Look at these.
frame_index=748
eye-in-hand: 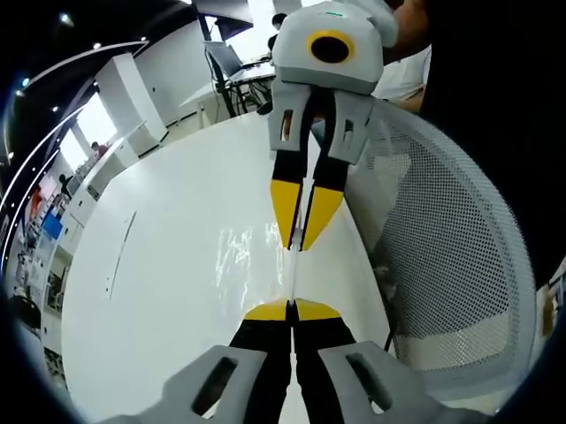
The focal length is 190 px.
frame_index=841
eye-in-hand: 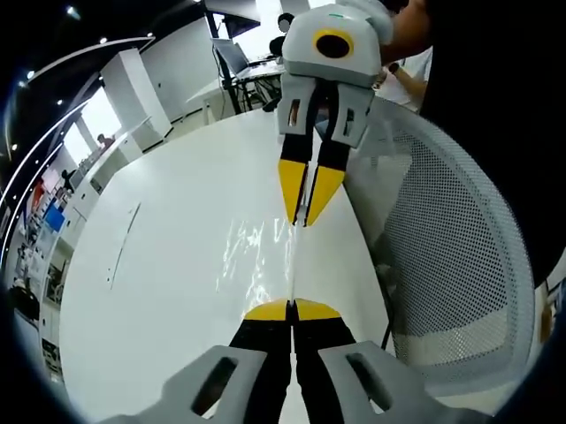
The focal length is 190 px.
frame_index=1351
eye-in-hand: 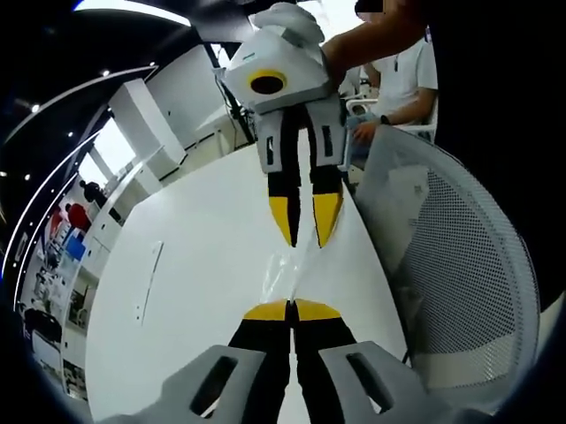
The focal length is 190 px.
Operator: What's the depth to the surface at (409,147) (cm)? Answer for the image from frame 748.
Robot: Around 21.1 centimeters.
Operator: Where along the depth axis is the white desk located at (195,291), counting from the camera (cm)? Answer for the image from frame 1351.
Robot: Around 34.6 centimeters.
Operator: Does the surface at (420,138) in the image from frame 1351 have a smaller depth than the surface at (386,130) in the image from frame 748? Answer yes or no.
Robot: Yes.
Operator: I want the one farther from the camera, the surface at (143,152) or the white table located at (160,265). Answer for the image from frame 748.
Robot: The surface at (143,152).
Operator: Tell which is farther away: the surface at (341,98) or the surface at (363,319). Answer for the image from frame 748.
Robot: The surface at (363,319).
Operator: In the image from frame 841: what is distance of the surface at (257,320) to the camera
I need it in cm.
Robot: Around 8.2 centimeters.
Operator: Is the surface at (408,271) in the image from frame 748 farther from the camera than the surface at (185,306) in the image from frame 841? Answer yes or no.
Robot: No.
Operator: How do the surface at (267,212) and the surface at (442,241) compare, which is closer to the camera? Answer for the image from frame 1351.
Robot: The surface at (442,241).
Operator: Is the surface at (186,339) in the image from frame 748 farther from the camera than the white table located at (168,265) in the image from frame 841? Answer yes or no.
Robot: No.
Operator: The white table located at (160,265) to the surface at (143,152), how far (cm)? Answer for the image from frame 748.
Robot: Around 406.9 centimeters.
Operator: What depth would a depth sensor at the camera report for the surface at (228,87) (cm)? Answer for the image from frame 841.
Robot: Around 76.2 centimeters.
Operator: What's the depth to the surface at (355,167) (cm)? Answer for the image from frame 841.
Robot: Around 32.9 centimeters.
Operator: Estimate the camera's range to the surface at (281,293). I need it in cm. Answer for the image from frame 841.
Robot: Around 23.7 centimeters.
